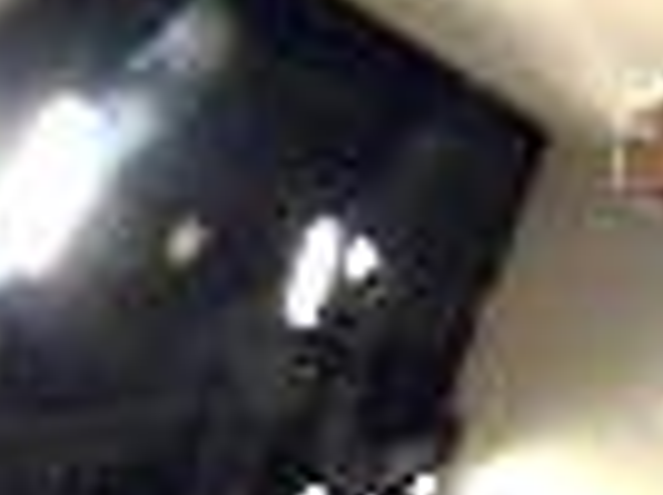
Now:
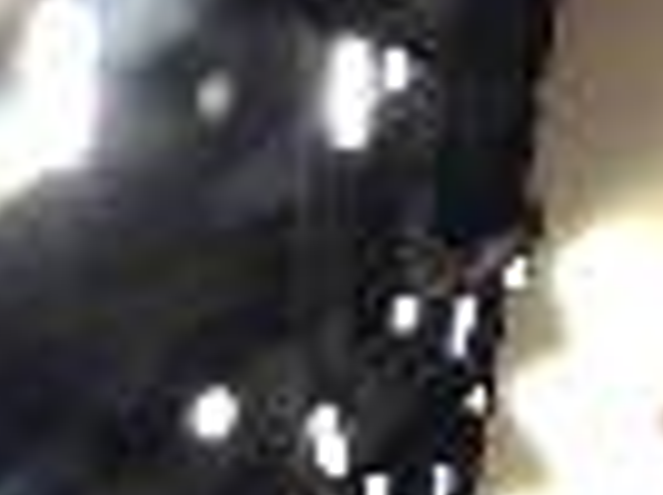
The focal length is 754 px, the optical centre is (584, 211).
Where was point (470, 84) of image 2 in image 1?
[418, 290]
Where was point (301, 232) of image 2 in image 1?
[226, 397]
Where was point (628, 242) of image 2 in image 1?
[543, 474]
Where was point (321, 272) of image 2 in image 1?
[238, 439]
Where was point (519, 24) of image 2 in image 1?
[474, 244]
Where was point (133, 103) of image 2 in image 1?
[101, 227]
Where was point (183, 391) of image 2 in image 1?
out of view
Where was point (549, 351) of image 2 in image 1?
out of view
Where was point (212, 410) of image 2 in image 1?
out of view
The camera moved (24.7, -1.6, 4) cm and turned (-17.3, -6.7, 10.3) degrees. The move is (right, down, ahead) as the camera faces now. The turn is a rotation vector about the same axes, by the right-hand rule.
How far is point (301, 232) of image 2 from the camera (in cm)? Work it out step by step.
Same point in image 1: (226, 397)
Lens distortion: too large to triangulate
Estimated depth ≈ 428.5 cm
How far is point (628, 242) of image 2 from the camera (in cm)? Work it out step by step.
Same point in image 1: (543, 474)
Lens distortion: too large to triangulate
Estimated depth ≈ 592.9 cm
